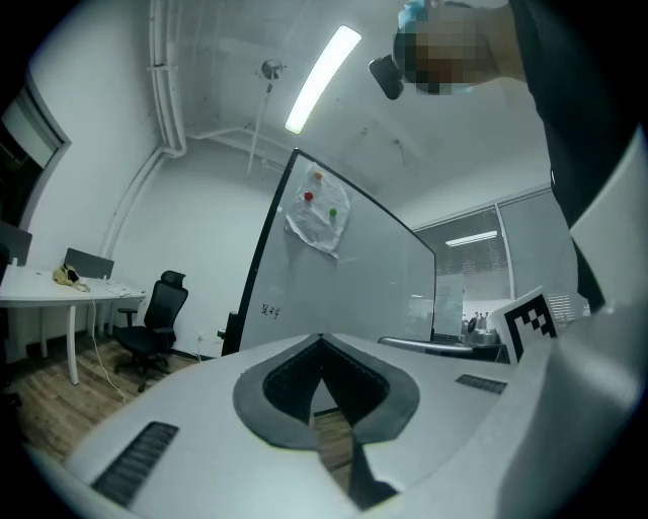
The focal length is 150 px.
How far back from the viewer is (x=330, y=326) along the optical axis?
0.456 m

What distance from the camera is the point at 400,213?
2.202m

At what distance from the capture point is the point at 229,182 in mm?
2067

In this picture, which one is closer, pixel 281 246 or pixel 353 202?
pixel 281 246

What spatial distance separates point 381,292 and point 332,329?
0.901 ft

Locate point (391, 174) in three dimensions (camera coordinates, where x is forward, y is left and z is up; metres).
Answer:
(2.456, -1.271, 1.566)

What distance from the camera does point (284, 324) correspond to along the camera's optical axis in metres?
0.380

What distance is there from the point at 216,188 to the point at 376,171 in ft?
8.908

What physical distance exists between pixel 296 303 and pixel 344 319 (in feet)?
0.611

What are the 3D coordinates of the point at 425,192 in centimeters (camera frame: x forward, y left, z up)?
(188.1, -151.7, 99.6)

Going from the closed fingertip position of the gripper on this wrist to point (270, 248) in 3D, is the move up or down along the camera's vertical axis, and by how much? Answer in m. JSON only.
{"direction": "up", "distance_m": 0.083}

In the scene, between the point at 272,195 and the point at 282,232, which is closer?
the point at 282,232

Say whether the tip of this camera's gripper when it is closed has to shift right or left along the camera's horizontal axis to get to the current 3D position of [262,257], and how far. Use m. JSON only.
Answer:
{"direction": "left", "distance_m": 0.159}

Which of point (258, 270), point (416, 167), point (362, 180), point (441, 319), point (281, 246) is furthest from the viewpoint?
point (362, 180)

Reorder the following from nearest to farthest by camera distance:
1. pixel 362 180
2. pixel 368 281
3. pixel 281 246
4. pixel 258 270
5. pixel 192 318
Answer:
pixel 258 270 → pixel 281 246 → pixel 368 281 → pixel 192 318 → pixel 362 180

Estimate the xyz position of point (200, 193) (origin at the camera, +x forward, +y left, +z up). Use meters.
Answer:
(1.822, 1.804, 0.999)

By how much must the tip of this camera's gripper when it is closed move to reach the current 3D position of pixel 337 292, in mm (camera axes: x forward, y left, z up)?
(378, -43, -52)

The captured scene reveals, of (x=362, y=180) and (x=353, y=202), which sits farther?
(x=362, y=180)

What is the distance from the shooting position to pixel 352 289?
524mm

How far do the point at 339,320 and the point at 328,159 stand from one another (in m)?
2.768

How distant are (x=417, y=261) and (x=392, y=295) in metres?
0.355

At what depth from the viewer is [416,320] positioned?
0.765m

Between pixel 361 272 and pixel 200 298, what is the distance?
7.271 feet

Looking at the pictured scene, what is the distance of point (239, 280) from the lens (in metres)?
2.054

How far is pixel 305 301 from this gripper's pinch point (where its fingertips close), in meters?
0.324

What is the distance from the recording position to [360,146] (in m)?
2.071

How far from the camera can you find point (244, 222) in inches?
85.33
